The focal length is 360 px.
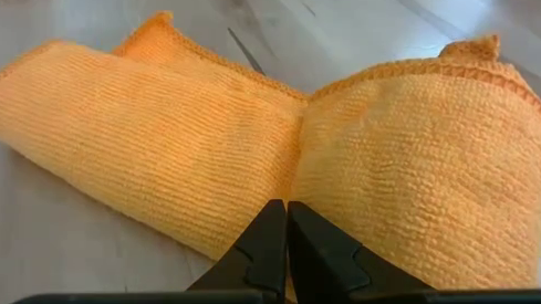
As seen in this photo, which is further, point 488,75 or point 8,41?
point 8,41

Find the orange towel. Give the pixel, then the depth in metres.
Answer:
[273, 146], 0.129 metres

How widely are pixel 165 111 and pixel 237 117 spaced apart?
0.028 meters

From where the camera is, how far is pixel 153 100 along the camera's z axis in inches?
5.49

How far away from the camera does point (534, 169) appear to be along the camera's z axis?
0.095 meters

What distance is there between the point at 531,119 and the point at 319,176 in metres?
0.061

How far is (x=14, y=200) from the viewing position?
0.125m

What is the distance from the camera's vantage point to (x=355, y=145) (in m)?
0.103

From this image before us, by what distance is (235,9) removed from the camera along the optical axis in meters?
0.223

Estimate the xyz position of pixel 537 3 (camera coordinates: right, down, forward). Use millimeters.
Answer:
(184, -102, 252)

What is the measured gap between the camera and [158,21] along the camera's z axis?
18.7 centimetres

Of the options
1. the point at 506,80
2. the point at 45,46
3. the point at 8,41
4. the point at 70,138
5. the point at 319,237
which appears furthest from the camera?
the point at 8,41

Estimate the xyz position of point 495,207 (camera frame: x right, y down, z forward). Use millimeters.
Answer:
(54, 13, 88)

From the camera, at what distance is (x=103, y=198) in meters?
0.123

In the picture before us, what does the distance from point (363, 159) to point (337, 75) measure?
95 mm

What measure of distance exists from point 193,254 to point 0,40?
0.554 feet

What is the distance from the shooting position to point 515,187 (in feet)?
0.297

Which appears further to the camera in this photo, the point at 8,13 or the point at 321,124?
the point at 8,13
